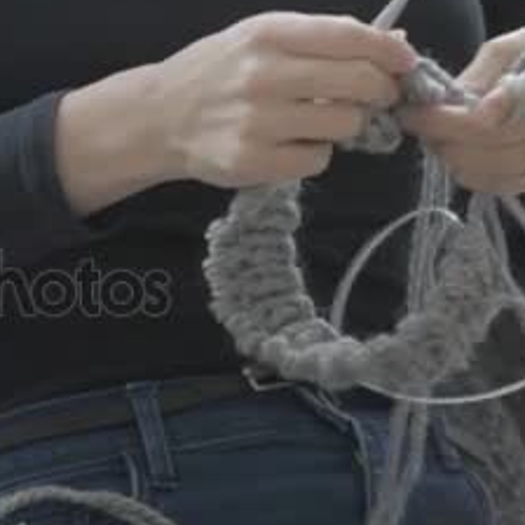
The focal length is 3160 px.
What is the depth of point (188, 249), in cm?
163.0
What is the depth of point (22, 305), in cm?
163.4
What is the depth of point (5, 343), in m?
1.63
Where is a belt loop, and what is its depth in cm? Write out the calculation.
Position in the image: (153, 432)
Edges: (139, 383), (165, 486)
Size in pixels = sqrt((165 - 139)^2 + (486 - 383)^2) = 106 px
Physical size: about 5.3 cm
Distance from the camera = focal length * physical size / size in pixels = 3160 * 5.3 / 106 = 158.0 cm
